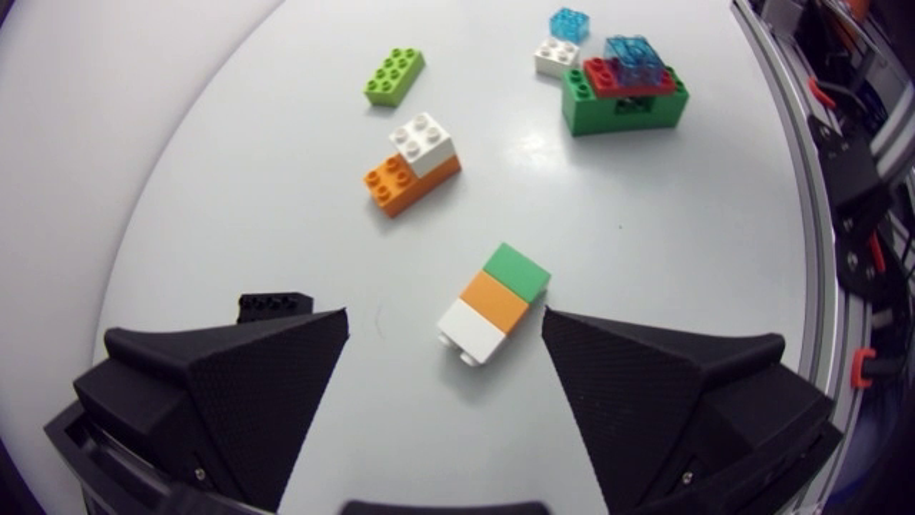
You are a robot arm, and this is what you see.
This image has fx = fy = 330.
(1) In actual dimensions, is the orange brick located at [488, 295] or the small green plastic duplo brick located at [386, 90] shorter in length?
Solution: orange brick
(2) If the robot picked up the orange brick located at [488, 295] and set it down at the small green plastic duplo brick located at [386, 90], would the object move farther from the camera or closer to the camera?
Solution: farther
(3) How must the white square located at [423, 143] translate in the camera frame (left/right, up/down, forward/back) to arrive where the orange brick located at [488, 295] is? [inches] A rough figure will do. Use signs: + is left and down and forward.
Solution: -1, +3, -2
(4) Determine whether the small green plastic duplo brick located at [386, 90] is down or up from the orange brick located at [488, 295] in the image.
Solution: up
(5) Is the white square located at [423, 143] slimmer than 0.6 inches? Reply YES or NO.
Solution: NO.
